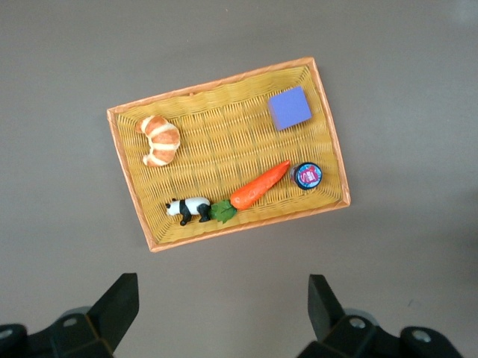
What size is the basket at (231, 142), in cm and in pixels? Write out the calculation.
Physical size ≈ 40.2 cm
Opposite edges: (126, 181), (334, 129)
Size in the image = √((334 − 126)² + (181 − 129)²) = 214 px
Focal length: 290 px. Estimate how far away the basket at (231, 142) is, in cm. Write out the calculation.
Distance = focal length × physical size ÷ size in the image = 290 × 40.2 ÷ 214 = 54.5 cm
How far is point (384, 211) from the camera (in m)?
0.600
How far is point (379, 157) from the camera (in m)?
0.592
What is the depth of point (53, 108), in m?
0.599
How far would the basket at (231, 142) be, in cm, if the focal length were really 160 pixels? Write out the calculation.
Distance = focal length × physical size ÷ size in the image = 160 × 40.2 ÷ 214 = 30.1 cm
